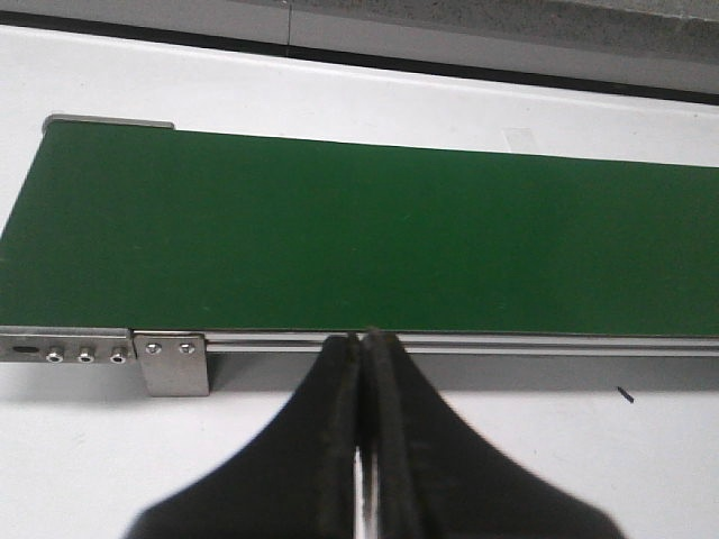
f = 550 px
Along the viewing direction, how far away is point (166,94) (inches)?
That's 19.2 in.
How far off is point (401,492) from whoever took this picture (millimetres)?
Estimated at 69 mm.
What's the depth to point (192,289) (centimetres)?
29.1 cm.
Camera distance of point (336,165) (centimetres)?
The depth is 36.8 cm.
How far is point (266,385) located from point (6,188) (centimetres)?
I'd say 24.3 cm.
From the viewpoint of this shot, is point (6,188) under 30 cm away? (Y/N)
N
